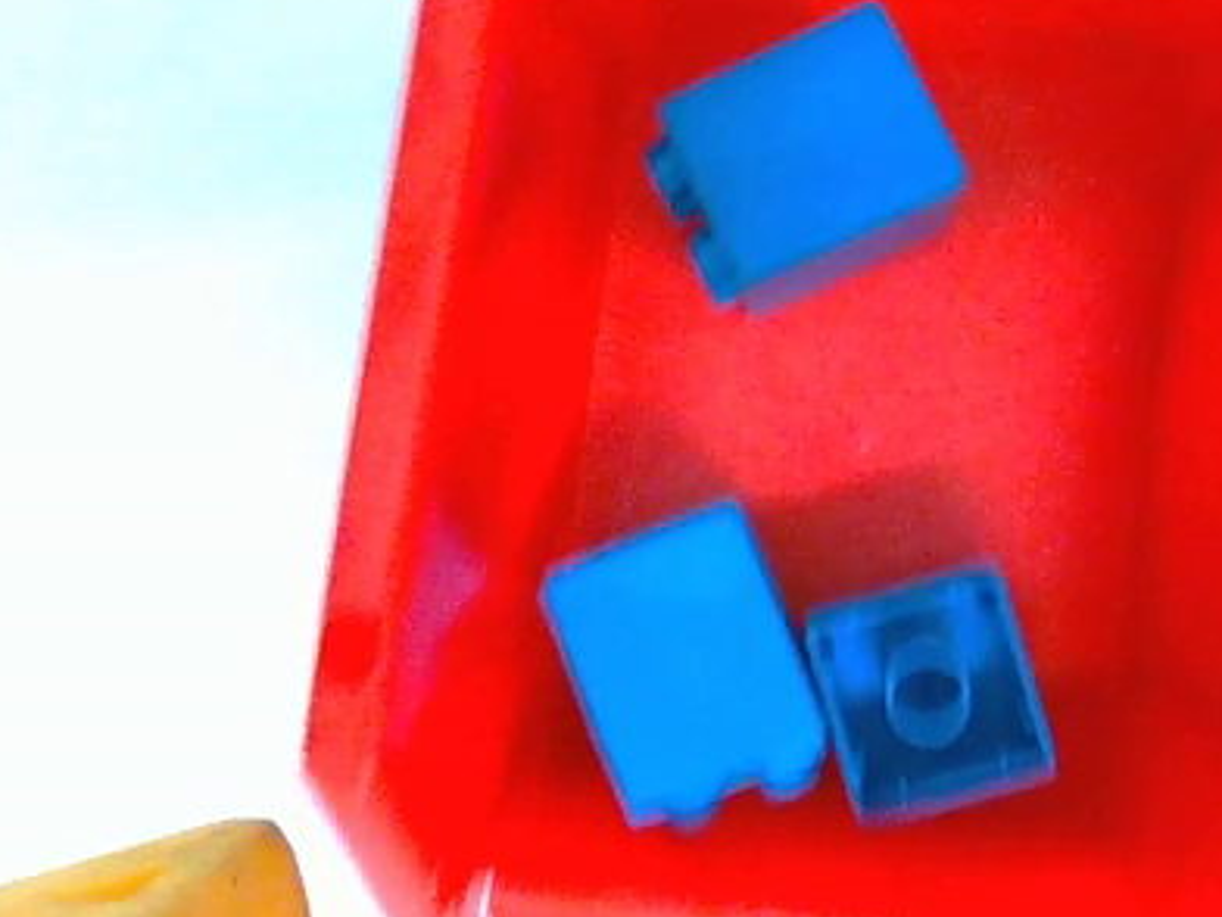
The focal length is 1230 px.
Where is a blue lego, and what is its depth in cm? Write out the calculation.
Position in the image: (671, 631)
Opposite edges: (634, 538), (734, 790)
Size in pixels = √((734 - 634)² + (790 - 538)²) = 271 px
Physical size ≈ 4.0 cm
Depth = focal length × physical size / size in pixels = 1230 × 4.0 / 271 = 18.2 cm
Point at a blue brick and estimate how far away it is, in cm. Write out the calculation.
Position in the image: (921, 662)
Opposite edges: (899, 588), (959, 802)
Size in pixels = √((959 - 899)² + (802 - 588)²) = 222 px
Physical size ≈ 3.4 cm
Depth = focal length × physical size / size in pixels = 1230 × 3.4 / 222 = 18.8 cm
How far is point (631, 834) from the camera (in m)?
0.184
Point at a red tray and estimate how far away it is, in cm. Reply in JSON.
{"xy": [1192, 378], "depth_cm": 19.2}
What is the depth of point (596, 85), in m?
0.196
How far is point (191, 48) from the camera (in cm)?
22.6
